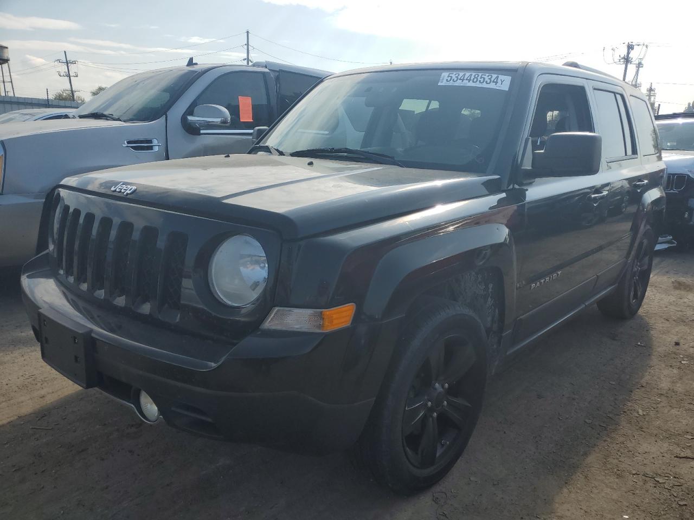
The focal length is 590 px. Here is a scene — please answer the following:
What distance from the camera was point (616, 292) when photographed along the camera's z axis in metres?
4.75

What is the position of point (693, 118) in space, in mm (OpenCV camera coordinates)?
(5609, -2293, 9516)

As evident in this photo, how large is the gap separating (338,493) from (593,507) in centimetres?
110

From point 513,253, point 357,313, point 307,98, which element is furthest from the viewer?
point 307,98

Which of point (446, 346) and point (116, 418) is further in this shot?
point (116, 418)

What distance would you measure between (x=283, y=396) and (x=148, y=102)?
4.34m

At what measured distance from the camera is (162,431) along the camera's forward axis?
2.94 m

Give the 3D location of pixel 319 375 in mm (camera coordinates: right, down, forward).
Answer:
(-90, 379, 1928)

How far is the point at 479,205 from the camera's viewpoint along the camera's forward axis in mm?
2617

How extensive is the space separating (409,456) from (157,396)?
104cm

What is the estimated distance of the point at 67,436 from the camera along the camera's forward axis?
112 inches

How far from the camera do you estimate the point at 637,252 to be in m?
4.78

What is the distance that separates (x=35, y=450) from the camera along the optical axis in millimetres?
2732

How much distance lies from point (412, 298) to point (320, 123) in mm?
1770

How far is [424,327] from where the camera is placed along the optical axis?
2275 millimetres

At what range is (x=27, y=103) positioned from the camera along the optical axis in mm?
30359

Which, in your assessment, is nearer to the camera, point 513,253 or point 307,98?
point 513,253

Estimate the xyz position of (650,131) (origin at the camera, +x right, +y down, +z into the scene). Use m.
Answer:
(2.57, -1.09, 4.98)

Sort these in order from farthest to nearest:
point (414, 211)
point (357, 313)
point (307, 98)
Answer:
point (307, 98) → point (414, 211) → point (357, 313)

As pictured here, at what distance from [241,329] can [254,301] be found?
0.10m

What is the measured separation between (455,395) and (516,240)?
80cm

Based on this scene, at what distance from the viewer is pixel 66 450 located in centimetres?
274

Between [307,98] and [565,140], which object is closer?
[565,140]
